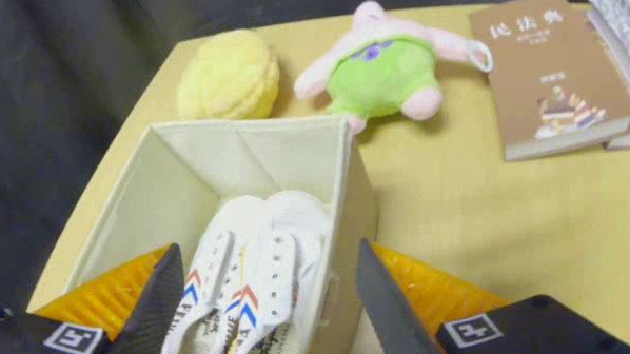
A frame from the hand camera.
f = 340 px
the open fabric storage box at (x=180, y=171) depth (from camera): 33.4cm
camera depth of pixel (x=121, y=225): 26.9cm
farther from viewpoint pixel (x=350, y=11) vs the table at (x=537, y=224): pixel (x=350, y=11)
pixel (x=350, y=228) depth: 23.7cm
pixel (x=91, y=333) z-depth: 7.1cm
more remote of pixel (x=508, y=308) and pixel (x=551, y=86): pixel (x=551, y=86)
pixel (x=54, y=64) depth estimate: 57.1cm
